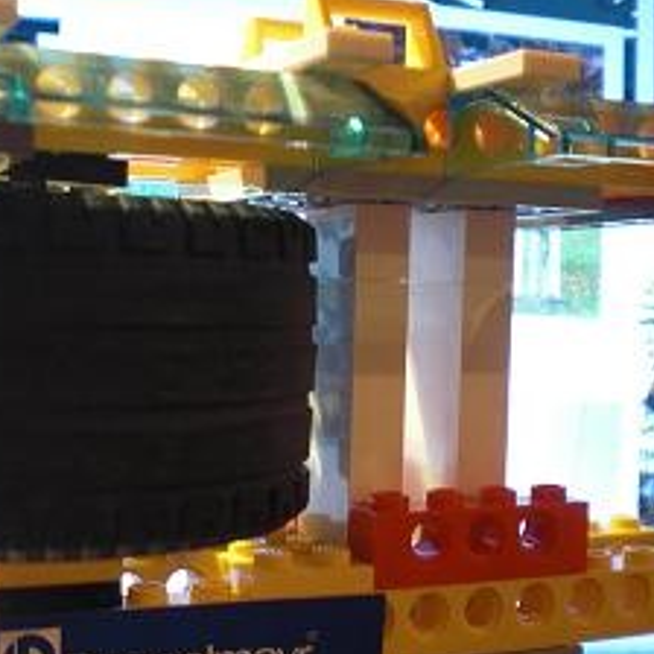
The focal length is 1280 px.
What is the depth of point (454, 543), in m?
0.163
